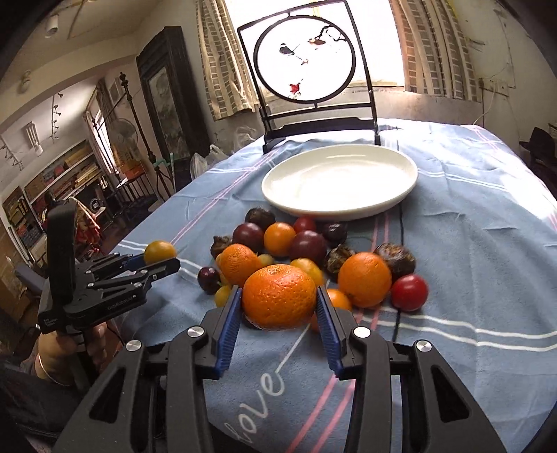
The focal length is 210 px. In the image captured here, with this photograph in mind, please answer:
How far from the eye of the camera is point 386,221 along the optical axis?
246mm

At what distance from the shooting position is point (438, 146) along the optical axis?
39.3 centimetres

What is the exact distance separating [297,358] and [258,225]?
0.563 ft

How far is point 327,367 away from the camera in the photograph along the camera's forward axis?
12.9 cm

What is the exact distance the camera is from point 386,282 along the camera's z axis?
151mm

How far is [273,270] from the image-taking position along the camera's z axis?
0.382 ft

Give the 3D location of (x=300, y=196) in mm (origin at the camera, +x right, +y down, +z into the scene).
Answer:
(34, -66, 338)

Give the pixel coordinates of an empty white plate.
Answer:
(339,206)

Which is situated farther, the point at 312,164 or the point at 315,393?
the point at 312,164

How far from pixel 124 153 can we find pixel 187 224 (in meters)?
2.78

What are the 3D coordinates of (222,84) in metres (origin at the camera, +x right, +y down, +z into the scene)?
(-0.371, -0.995, 1.101)

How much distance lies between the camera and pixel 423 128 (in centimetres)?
52.8

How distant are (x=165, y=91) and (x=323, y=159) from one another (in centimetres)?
173.7

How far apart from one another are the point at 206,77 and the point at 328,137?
3.403 feet

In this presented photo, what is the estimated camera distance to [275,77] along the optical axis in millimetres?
513

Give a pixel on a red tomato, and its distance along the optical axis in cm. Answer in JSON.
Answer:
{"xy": [409, 292], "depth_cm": 14.1}

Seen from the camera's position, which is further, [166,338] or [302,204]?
[302,204]

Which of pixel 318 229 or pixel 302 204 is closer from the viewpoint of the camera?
pixel 318 229

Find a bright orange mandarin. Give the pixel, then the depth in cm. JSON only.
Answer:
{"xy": [279, 294], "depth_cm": 10.3}

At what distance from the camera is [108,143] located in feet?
7.73
